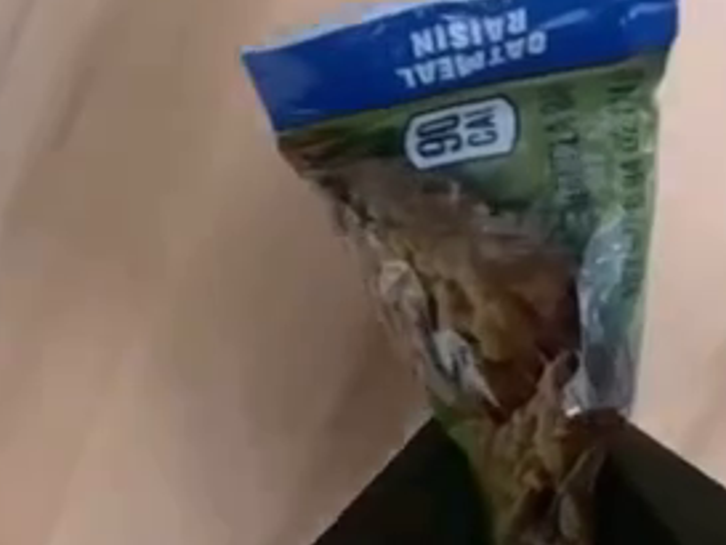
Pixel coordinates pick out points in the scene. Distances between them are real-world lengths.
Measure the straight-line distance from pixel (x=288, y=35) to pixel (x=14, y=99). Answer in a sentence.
It comes to 0.056 metres.
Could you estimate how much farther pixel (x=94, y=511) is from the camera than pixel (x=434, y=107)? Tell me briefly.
Around 0.050 metres, I think.
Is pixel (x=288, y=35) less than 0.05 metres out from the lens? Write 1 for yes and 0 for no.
0
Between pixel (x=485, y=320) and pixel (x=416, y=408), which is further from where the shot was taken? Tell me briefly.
Pixel (x=416, y=408), by depth.
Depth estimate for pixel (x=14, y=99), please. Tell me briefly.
Looks like 0.121 metres.
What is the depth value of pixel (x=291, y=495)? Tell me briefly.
Estimated at 0.128 metres.
